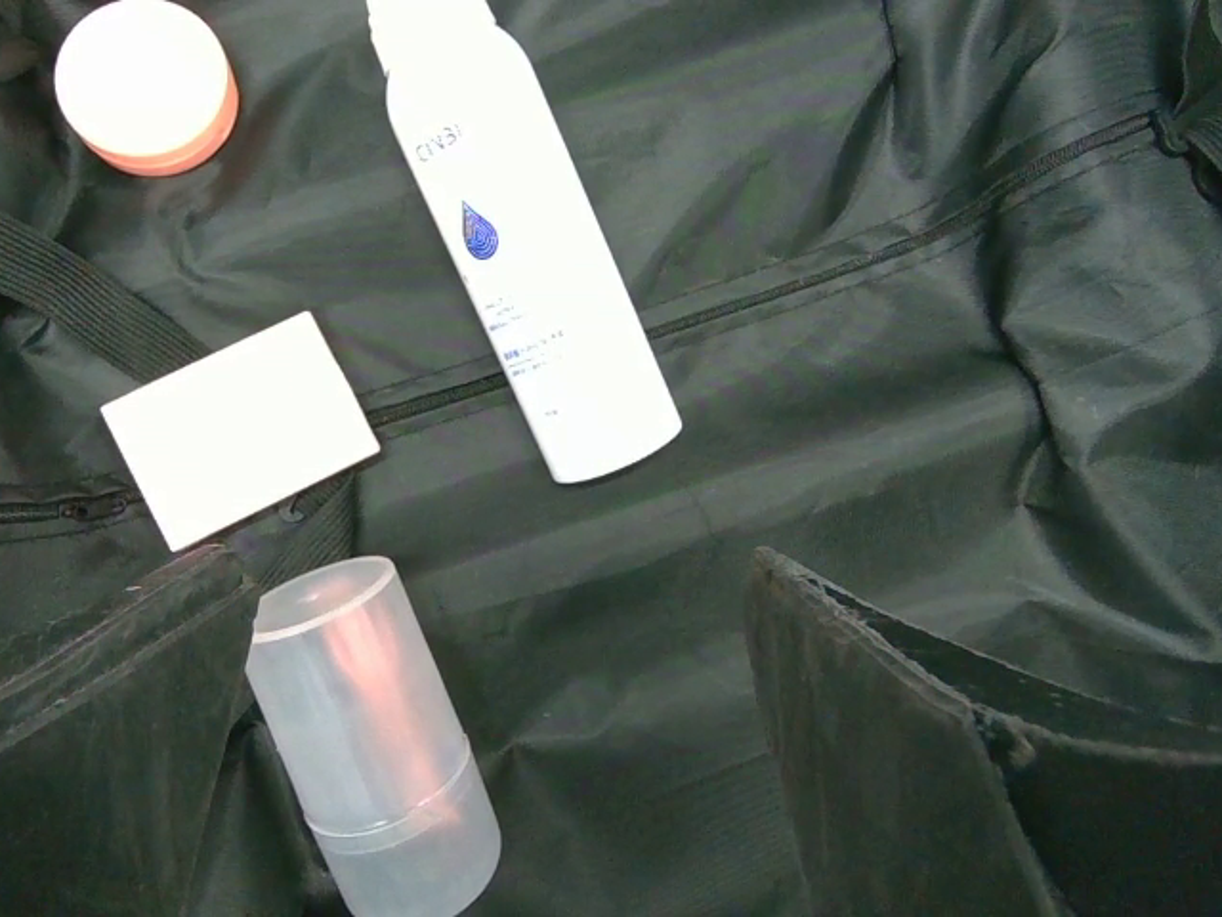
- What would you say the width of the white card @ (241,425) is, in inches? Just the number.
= 2.0
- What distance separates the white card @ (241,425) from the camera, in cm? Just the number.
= 26.7
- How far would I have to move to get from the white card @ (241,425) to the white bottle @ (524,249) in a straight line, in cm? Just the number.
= 10.8
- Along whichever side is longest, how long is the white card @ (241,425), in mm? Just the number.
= 74
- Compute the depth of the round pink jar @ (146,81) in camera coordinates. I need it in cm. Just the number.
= 26.7
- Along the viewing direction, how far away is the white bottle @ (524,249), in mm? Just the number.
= 234
